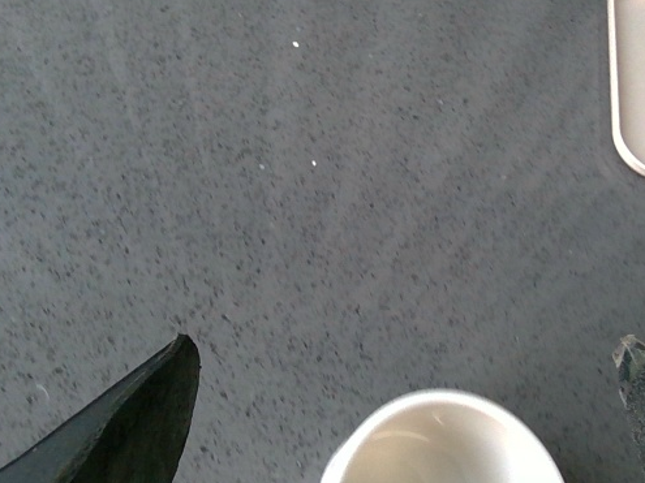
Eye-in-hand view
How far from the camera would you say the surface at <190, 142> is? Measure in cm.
33 cm
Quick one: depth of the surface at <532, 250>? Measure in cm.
33 cm
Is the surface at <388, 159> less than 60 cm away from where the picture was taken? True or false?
true
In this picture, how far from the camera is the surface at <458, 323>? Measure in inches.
12 in
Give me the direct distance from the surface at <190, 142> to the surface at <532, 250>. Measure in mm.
229 mm
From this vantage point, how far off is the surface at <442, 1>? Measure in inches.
17 in
